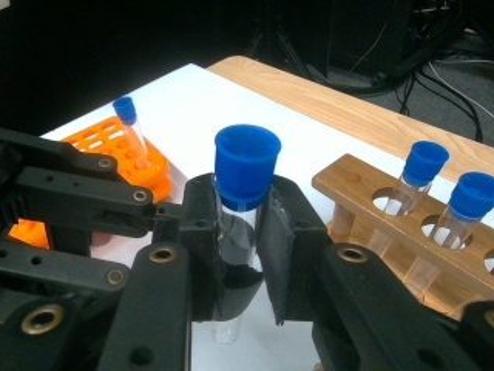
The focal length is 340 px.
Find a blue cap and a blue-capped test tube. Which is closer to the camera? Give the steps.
Blue cap: at (247, 142), depth ≈ 7.3 cm
Blue-capped test tube: at (426, 158), depth ≈ 15.8 cm
Compare the depths: 7.3 < 15.8
Answer: blue cap
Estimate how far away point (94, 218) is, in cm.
13.1
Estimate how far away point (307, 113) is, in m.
0.447
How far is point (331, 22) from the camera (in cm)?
139.9
